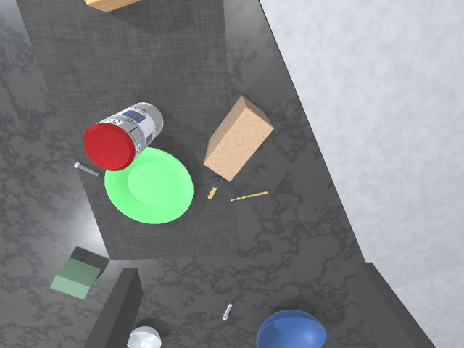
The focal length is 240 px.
How far must you still advance to be level with the bolt at pixel (85, 169)? Use mm. Return JSON.
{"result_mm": 289}
What distance along the pointing axis separates the jaws from the drill bit? Use mm. Return JSON.
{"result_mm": 287}
From the wrist camera, does the drill bit show up left or right of the gripper? Return JSON.
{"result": "right"}
Is the key to your left, gripper-wise? Return JSON.
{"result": true}
Figure out if the end effector must move up or down in its own image frame to point at the can. Return JSON.
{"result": "up"}
